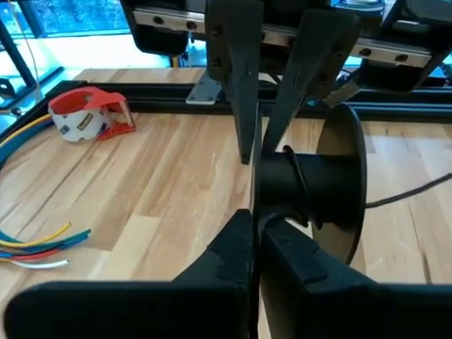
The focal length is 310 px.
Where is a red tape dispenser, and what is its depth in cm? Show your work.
Position in the image: (89, 112)
Opposite edges: (56, 125), (126, 103)
Span in pixels = √((126 − 56)² + (125 − 103)²) = 73 px
True span ≈ 12.0 cm
Depth = focal length × true span ÷ span in pixels = 310 × 12.0 ÷ 73 = 51.0 cm
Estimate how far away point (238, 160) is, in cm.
43.3
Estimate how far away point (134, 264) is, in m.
0.326
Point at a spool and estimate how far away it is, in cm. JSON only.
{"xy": [324, 201], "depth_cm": 14.4}
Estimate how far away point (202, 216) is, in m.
0.365
